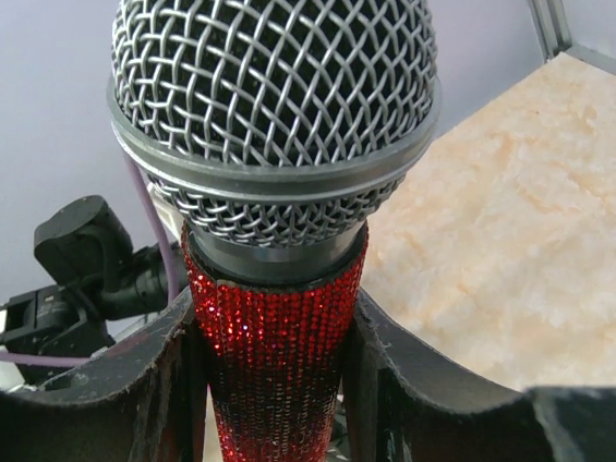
pixel (207, 197) depth estimate = 6.9 centimeters
pixel (106, 267) camera distance = 39.9 centimeters
estimated depth of pixel (347, 276) = 9.3 centimeters
distance between pixel (347, 276) and pixel (106, 267) = 35.7 centimeters
